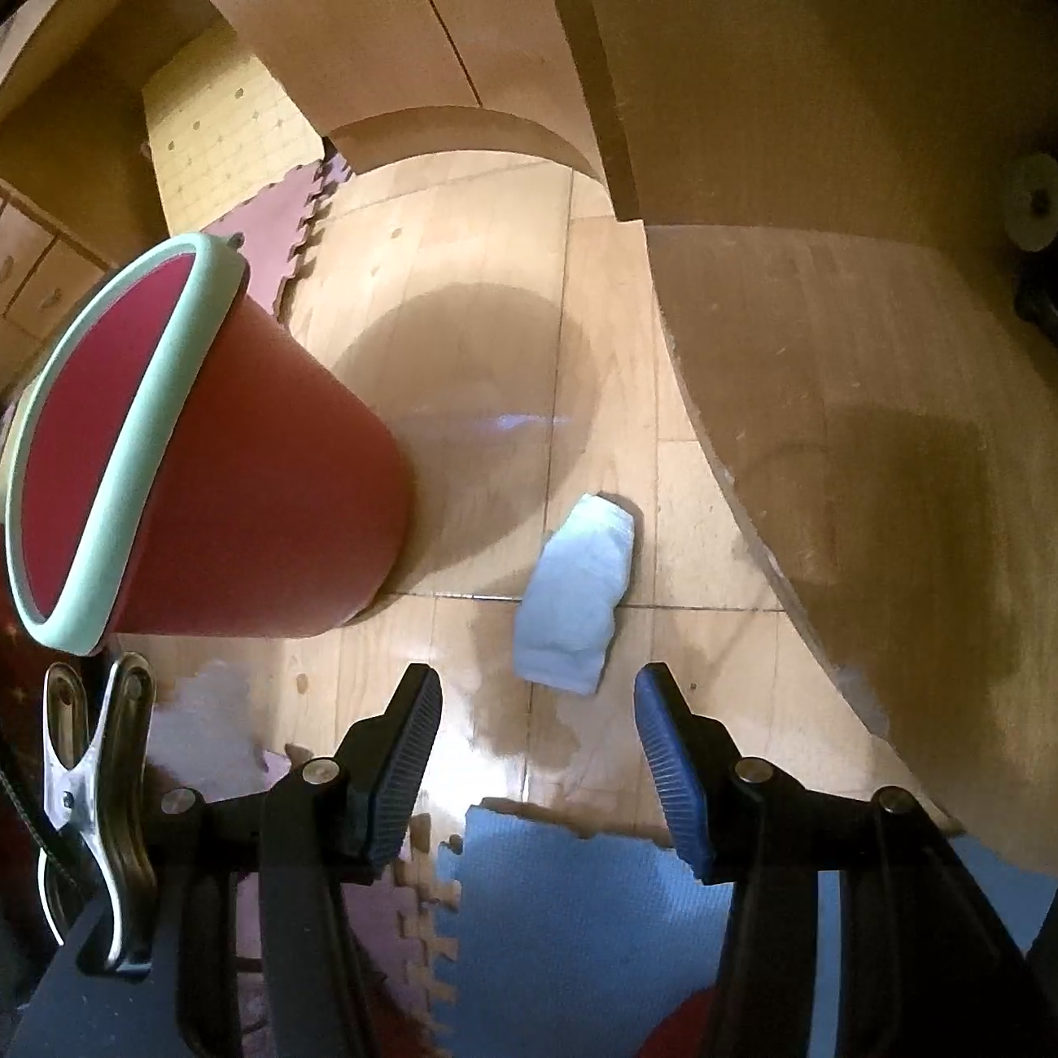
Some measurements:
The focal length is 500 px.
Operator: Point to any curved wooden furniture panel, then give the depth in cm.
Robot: (903, 487), 17.9 cm
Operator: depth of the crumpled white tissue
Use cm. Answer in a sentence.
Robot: The range from the camera to the crumpled white tissue is 31.3 cm.
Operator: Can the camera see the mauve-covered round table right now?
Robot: nope
